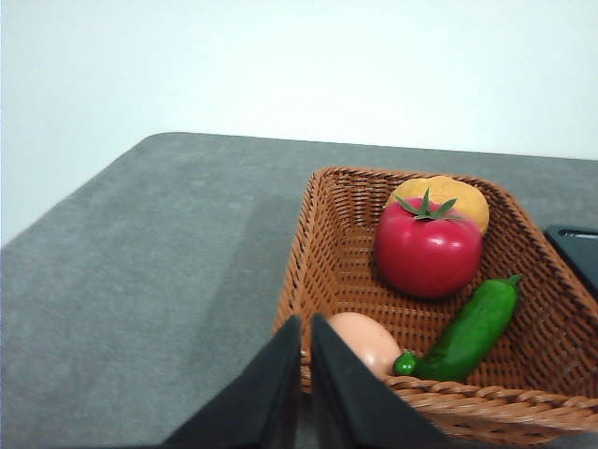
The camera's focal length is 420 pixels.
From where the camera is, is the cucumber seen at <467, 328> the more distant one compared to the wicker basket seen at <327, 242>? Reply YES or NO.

NO

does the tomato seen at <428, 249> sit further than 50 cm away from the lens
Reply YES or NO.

NO

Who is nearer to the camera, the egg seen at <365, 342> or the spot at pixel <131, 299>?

egg seen at <365, 342>

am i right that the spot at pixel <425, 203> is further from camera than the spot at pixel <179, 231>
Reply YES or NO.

NO

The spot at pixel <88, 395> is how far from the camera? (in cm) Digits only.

26.0

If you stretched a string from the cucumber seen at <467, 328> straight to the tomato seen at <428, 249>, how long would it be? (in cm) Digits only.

6.0

